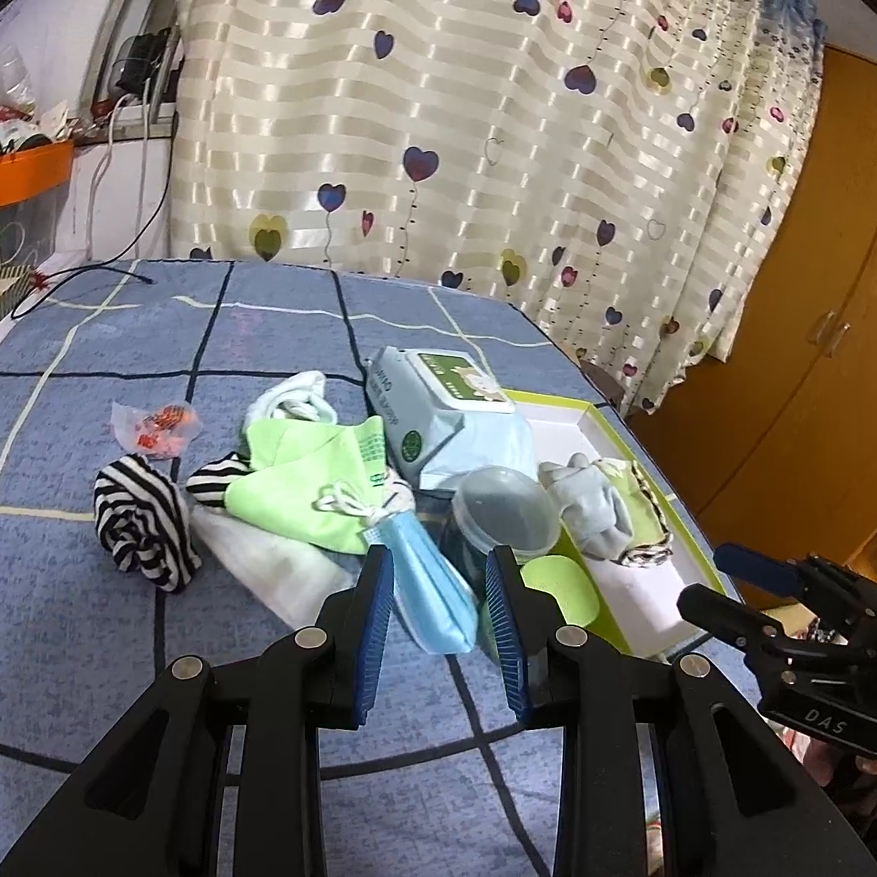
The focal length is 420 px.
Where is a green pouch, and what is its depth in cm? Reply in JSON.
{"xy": [304, 485], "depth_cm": 22.6}
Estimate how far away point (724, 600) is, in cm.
14.3
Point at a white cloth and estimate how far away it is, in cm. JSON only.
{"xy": [269, 553], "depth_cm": 21.4}
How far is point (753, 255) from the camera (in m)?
0.745
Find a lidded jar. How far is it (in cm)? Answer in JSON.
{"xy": [506, 513], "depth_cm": 24.7}
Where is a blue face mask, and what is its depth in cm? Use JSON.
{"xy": [432, 587], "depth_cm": 21.1}
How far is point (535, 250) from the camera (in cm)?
73.7
